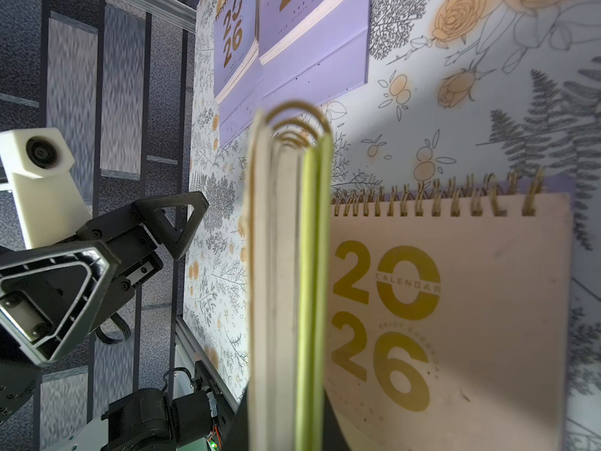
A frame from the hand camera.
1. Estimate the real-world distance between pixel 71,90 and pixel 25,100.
Around 8.1 cm, point to point.
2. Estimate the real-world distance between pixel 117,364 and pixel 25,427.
Around 18.5 cm, point to point.
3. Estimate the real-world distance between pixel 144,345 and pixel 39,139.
Around 60.9 cm, point to point.
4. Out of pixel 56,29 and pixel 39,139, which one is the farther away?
Pixel 56,29 is more distant.
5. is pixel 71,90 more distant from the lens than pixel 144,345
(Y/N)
N
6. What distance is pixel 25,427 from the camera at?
The depth is 48.9 cm.
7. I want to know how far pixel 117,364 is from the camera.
The depth is 58.5 cm.
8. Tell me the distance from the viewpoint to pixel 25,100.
Its depth is about 45.9 cm.
